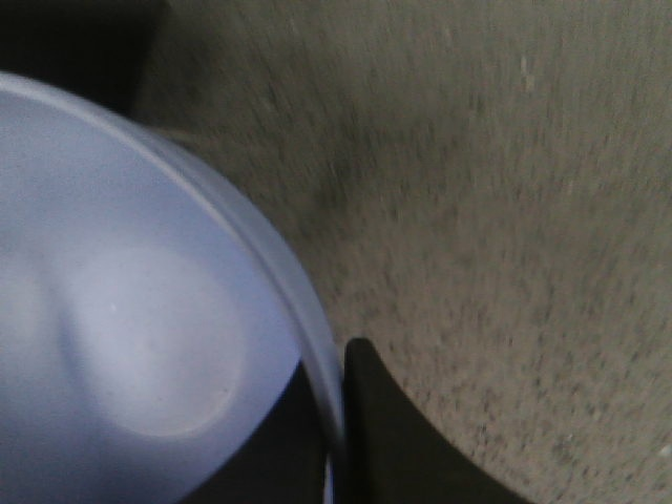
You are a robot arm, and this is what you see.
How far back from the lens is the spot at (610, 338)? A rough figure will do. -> 25 centimetres
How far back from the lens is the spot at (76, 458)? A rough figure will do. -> 15 centimetres
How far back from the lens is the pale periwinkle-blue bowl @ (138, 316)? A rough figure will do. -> 15 centimetres
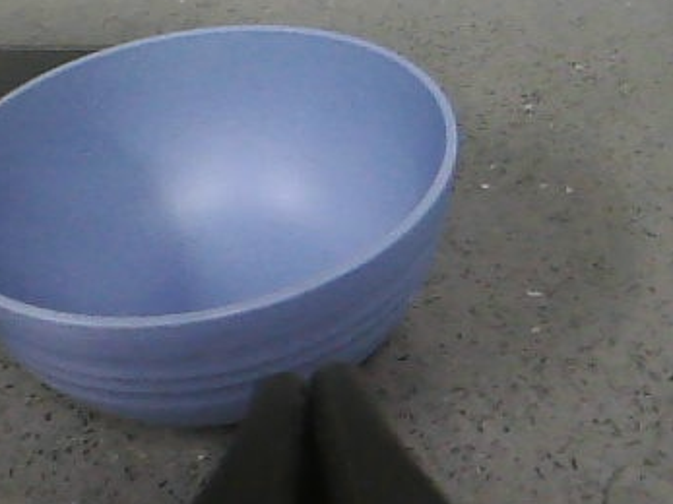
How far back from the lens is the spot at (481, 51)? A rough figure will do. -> 44 centimetres
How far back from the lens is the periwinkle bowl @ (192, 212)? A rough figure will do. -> 33 centimetres
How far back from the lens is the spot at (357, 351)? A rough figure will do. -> 24 centimetres
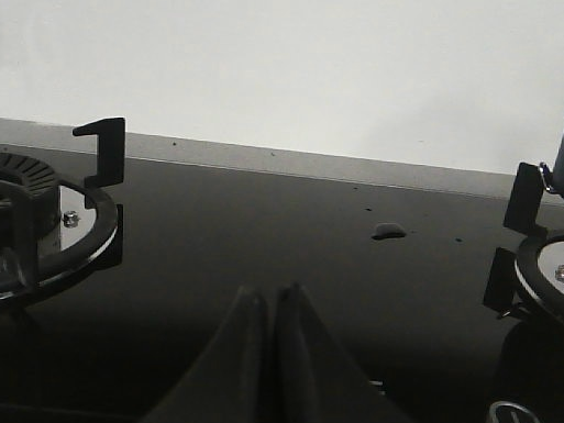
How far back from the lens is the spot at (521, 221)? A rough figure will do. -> 40 centimetres
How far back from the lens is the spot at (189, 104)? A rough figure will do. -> 56 centimetres
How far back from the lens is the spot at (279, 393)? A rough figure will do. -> 10 centimetres
